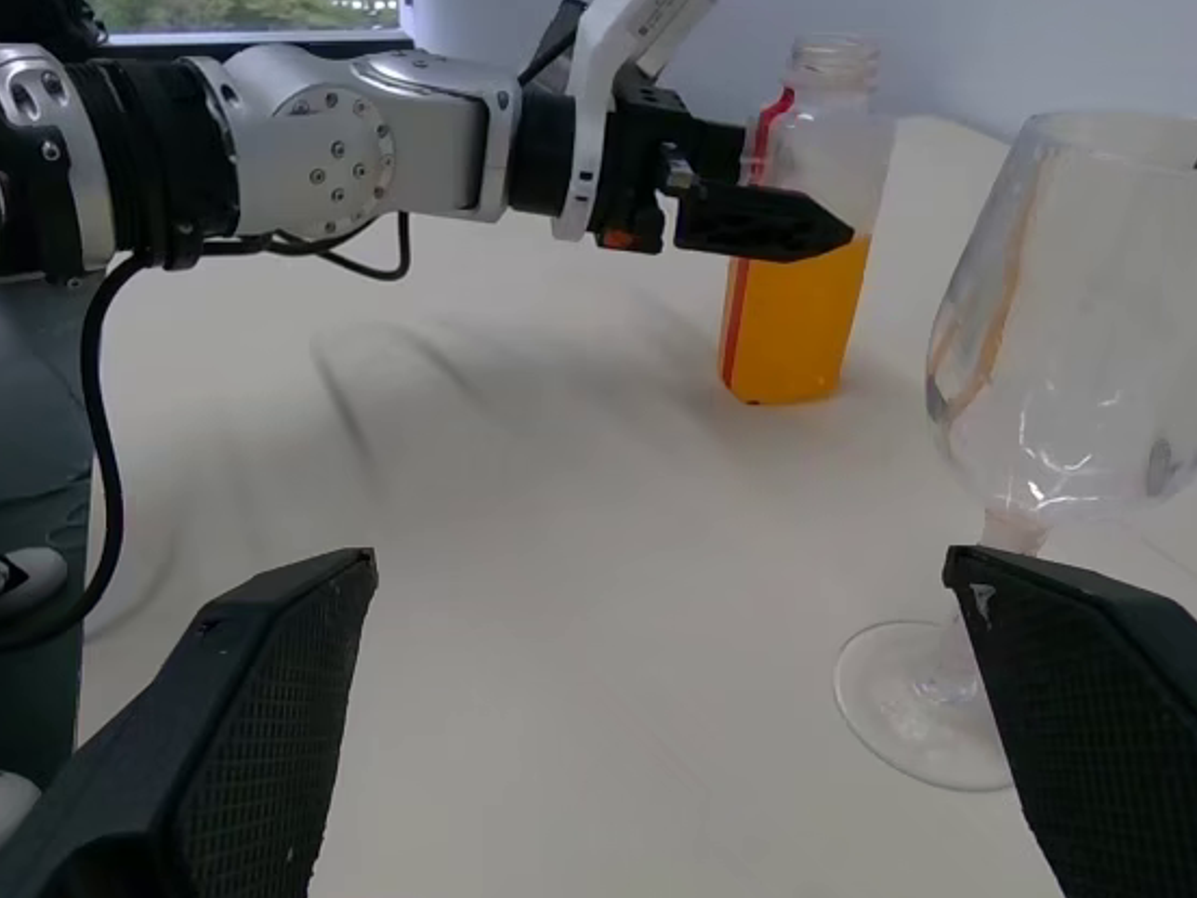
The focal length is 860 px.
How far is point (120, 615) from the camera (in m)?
0.295
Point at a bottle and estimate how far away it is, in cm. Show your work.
Location: (786, 332)
Edge pixels: (764, 404), (844, 38)
Size in the image = √((844 - 764)² + (404 - 38)²) = 375 px
True size ≈ 15.5 cm
Depth = focal length · true size / size in the image = 860 · 15.5 / 375 = 35.5 cm
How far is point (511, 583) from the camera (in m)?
0.309
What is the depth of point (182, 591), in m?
0.304
